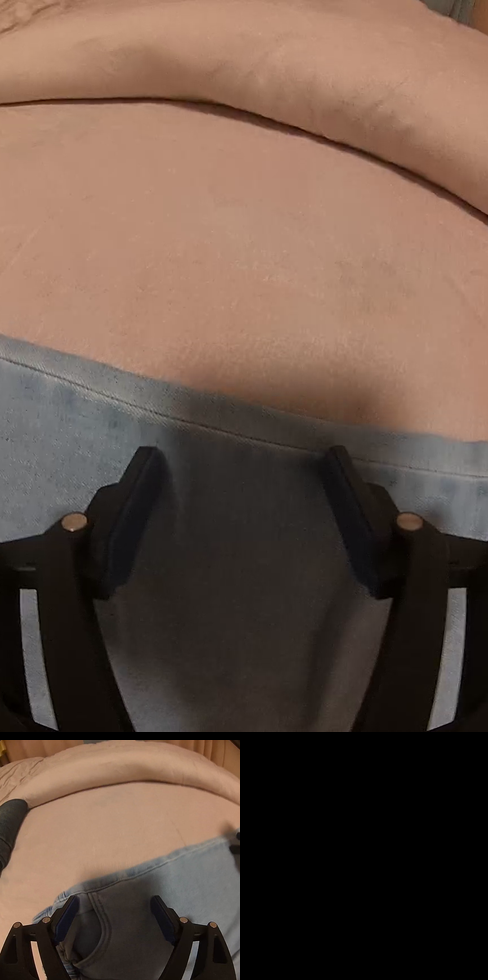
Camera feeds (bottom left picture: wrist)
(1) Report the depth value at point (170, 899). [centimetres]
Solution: 11.7 centimetres
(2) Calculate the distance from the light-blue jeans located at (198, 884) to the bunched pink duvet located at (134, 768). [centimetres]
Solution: 24.1 centimetres
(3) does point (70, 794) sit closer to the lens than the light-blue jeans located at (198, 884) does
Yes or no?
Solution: no
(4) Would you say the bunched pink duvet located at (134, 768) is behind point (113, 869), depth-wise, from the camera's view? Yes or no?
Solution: yes
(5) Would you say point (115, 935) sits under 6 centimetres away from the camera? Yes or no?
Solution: no
